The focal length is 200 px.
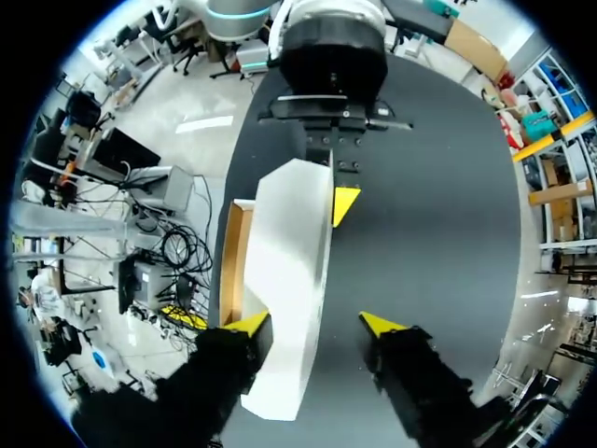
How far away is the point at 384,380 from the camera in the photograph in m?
0.06

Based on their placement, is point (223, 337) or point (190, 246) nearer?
point (223, 337)

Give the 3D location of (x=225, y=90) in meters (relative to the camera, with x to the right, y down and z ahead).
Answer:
(-0.720, -1.236, 1.155)

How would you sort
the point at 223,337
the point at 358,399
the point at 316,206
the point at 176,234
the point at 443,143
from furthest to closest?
the point at 176,234 → the point at 443,143 → the point at 358,399 → the point at 316,206 → the point at 223,337

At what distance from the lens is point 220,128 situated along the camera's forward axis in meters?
1.12

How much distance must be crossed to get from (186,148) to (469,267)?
1650mm

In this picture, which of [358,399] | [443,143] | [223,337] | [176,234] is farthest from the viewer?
[176,234]

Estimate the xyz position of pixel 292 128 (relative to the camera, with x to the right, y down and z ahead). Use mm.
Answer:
(-35, -197, 308)

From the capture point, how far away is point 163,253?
0.92 metres

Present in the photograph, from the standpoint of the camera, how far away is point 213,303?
0.953ft

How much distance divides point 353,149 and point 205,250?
1.01 m

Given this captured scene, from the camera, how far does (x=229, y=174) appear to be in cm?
30.5

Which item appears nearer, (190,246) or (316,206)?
(316,206)

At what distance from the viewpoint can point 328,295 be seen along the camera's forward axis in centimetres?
28.9

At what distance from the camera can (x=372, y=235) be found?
29.3 centimetres

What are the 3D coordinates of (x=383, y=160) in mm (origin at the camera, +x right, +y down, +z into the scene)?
(124, -136, 302)

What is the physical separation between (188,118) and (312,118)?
1.68 m

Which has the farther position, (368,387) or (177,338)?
(177,338)

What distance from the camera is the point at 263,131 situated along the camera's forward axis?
309 mm

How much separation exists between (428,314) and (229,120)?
151.1 centimetres

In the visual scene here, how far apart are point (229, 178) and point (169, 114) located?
1.79m

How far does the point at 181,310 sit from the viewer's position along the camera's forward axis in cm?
92.3

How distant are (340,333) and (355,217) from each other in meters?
0.19
